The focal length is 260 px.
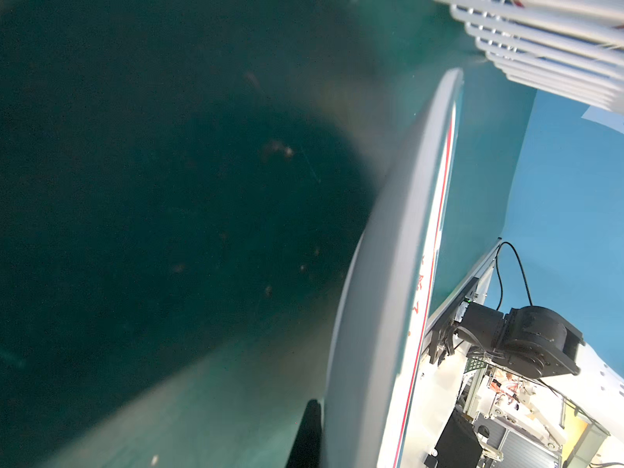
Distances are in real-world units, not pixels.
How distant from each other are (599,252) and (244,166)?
2.454 feet

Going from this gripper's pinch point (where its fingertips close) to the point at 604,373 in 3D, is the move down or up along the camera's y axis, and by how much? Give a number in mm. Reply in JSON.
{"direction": "down", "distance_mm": 113}

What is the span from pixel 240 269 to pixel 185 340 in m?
0.030

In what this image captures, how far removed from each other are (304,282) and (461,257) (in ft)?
1.093

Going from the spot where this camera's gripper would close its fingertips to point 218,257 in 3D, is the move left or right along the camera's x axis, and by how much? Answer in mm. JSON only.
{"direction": "left", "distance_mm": 39}

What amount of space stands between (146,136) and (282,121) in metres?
0.045

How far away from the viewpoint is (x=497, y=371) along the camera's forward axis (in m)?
0.376

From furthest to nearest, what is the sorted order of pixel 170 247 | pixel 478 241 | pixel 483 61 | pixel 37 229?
pixel 478 241 > pixel 483 61 > pixel 170 247 > pixel 37 229

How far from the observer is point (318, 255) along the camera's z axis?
5.37 inches

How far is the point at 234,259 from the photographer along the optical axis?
102 millimetres

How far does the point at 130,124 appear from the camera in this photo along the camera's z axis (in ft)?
0.235

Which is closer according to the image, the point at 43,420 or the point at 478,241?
the point at 43,420

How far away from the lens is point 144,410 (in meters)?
0.090

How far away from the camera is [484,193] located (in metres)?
0.369

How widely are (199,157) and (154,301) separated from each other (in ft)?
0.146

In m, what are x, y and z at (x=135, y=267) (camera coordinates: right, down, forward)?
(-0.051, 0.010, 0.080)

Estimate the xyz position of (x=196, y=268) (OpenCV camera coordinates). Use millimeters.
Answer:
(-39, 12, 92)

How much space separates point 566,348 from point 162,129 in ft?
1.578

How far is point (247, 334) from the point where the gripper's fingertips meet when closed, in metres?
0.046

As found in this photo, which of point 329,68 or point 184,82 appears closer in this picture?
point 184,82

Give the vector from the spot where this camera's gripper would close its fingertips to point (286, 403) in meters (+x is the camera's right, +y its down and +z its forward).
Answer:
(-0.020, 0.035, 0.059)

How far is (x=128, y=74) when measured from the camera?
2.72 inches

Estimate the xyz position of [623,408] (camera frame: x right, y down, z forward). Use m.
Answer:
(0.403, 0.209, 0.292)

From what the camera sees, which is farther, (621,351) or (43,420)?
(621,351)

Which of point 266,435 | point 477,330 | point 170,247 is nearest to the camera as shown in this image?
point 170,247

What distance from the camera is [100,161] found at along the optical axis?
6.9cm

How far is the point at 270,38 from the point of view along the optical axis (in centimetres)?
9.0
